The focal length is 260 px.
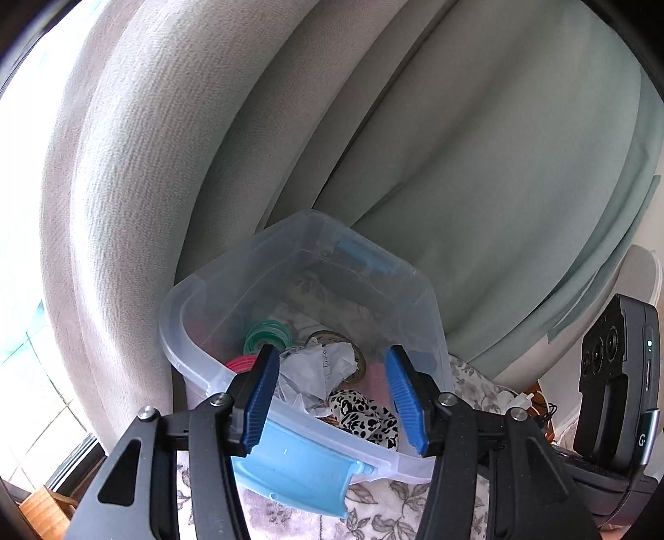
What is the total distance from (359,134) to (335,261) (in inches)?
8.02

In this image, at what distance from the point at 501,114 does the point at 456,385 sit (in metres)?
0.498

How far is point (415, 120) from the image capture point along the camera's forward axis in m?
0.314

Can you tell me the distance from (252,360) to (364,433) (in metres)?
0.117

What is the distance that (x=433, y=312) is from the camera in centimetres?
26.6

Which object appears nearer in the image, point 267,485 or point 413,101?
point 267,485

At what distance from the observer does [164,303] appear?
10.8 centimetres

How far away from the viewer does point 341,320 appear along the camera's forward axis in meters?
0.443

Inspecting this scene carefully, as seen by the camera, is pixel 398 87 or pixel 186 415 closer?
pixel 186 415

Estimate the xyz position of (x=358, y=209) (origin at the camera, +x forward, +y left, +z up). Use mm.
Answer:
(407, -48, 123)

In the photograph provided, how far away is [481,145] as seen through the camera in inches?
11.39

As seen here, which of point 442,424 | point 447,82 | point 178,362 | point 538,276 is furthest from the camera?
point 538,276

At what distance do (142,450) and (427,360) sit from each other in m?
0.222

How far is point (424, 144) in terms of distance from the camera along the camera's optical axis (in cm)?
33.4

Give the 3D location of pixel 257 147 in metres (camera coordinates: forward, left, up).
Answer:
(0.141, 0.046, 0.087)

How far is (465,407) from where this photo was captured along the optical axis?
0.066 m

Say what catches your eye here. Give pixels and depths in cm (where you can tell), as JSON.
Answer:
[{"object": "green ring", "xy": [267, 334]}, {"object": "clear plastic bin", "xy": [182, 298]}, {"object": "crumpled paper ball", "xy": [319, 365], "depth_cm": 19.6}]

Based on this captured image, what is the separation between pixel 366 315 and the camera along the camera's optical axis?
49.2 cm
